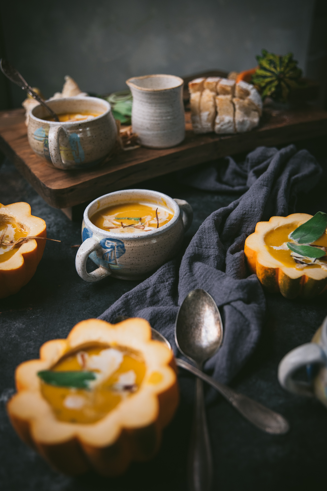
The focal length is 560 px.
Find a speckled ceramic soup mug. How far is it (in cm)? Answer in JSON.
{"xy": [132, 238], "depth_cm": 58.9}
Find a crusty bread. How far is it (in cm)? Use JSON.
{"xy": [223, 105], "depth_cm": 81.1}
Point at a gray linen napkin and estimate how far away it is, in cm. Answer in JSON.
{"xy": [224, 253], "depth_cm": 64.6}
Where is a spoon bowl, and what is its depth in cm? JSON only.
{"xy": [198, 326], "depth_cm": 53.9}
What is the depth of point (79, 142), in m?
0.702
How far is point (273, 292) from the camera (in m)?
0.607
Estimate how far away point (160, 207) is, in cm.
66.4
